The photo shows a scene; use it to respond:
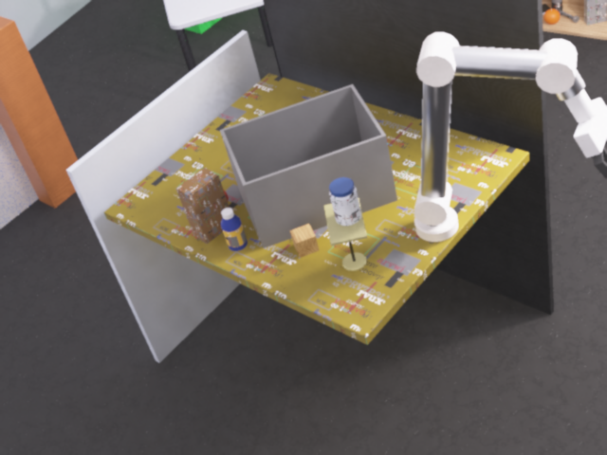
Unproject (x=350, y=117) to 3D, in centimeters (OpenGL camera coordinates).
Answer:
(13.0, 30.5, -269.4)

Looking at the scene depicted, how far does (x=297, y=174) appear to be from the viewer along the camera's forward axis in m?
2.44

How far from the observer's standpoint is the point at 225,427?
305.7 cm

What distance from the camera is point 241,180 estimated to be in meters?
2.43

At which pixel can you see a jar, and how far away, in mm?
[344, 201], 2278 mm

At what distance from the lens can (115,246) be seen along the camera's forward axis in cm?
297.7

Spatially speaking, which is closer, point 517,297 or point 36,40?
point 517,297

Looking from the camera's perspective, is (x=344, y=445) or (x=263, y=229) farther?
(x=344, y=445)

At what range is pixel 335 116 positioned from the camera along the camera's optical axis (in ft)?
8.78

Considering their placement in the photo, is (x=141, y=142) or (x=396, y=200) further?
(x=141, y=142)

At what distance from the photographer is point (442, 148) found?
2.27 m

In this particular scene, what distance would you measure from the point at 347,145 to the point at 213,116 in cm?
57.3

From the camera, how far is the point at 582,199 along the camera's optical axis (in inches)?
137.19

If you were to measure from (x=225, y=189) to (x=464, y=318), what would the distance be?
0.95 meters

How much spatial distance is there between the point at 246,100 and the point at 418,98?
560 mm

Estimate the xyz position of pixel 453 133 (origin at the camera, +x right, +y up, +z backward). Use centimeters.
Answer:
(42.4, 26.6, -275.3)

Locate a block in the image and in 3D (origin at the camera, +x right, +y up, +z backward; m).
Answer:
(304, 240), at (0.004, -0.032, -2.473)

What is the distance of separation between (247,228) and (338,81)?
27.15 inches

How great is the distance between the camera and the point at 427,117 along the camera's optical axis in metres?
2.21
